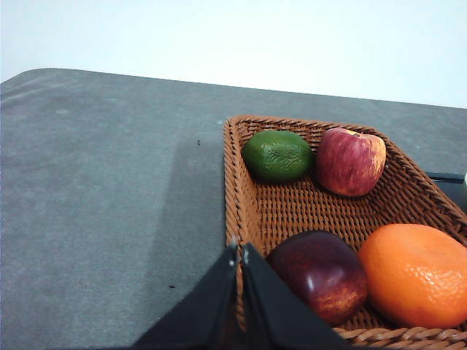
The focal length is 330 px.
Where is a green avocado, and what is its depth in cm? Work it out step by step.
Position in the image: (277, 154)
Opposite edges: (278, 130), (278, 183)
Size in pixels = 183 − 130 = 53 px
Actual size ≈ 5.8 cm
Depth = focal length × actual size ÷ size in pixels = 330 × 5.8 ÷ 53 = 36.1 cm
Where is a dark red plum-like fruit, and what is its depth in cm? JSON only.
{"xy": [322, 274], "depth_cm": 19.6}
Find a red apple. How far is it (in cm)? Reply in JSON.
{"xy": [350, 161], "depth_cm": 33.4}
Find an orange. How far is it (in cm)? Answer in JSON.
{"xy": [414, 274], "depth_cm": 20.8}
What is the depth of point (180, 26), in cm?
65.8
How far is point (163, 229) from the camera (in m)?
0.311
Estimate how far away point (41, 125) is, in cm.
46.1
